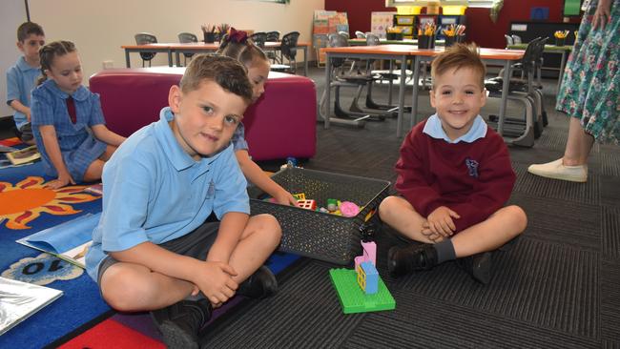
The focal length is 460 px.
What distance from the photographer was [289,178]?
6.37 feet

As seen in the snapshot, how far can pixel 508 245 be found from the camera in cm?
154

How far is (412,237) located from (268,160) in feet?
4.22

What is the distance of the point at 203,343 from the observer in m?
1.10

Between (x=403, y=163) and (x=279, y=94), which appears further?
(x=279, y=94)

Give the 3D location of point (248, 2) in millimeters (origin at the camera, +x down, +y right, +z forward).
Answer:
(-2657, -949, 7160)

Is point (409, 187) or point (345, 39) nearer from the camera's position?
point (409, 187)

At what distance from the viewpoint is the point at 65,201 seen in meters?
2.04

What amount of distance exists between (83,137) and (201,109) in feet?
5.12

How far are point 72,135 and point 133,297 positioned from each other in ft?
5.11

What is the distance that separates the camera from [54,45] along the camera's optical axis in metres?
2.20

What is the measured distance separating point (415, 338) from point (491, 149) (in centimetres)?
69

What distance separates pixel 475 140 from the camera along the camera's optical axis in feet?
4.97

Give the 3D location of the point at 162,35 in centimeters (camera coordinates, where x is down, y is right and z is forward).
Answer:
(-171, -181, 571)

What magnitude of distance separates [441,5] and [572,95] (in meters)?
6.35

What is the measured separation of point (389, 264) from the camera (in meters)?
1.39

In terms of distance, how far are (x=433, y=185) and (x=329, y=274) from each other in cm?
48

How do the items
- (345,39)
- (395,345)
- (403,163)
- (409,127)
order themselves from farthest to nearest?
1. (345,39)
2. (409,127)
3. (403,163)
4. (395,345)

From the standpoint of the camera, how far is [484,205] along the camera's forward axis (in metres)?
1.46

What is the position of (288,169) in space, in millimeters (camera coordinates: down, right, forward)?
(-22, -89, 1935)

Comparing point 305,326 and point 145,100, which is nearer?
point 305,326

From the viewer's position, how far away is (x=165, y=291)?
1092 millimetres

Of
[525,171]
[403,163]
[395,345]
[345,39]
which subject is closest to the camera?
[395,345]
